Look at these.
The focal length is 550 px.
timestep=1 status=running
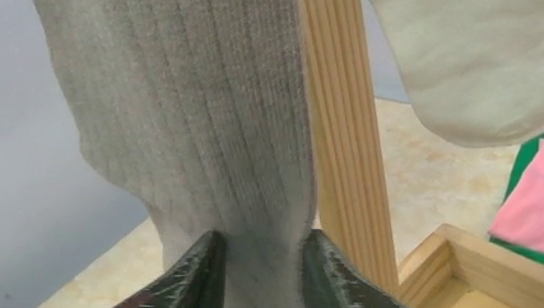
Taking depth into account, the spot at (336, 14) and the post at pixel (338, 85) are 0.038 m apart.
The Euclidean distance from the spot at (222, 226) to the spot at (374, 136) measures 0.202 m.
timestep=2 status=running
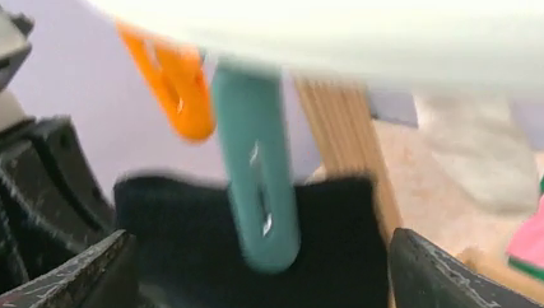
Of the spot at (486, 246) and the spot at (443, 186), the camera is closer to the spot at (486, 246).
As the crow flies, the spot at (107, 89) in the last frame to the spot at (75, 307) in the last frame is 0.674 m.
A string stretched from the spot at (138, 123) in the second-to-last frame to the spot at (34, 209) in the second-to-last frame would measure 0.555 m.
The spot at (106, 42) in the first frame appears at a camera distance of 0.129 m.
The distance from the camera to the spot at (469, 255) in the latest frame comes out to 0.580 m.
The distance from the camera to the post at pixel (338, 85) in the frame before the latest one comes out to 0.295 m.
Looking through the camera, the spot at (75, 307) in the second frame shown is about 0.101 m away.
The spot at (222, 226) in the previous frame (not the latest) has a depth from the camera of 0.141 m.
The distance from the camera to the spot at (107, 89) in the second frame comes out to 0.740 m.
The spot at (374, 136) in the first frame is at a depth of 0.327 m.
